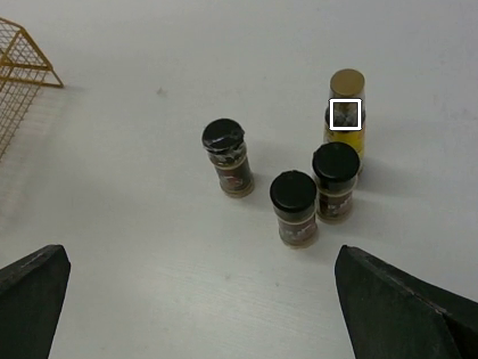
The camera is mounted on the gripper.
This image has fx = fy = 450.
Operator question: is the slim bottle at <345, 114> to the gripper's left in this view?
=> No
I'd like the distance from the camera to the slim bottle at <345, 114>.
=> Roughly 390 millimeters.
